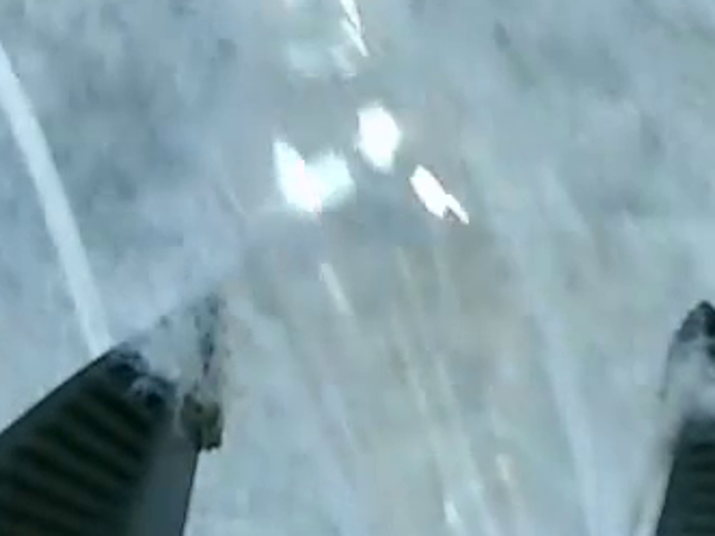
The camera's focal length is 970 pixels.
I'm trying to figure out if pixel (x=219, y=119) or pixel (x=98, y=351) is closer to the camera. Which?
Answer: Pixel (x=219, y=119)
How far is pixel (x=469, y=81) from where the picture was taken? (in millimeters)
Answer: 136 mm
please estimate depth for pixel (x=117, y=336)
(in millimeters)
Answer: 163 mm
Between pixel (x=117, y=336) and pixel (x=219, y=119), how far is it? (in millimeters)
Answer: 46 mm
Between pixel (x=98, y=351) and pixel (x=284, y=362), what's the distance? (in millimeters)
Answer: 32 mm
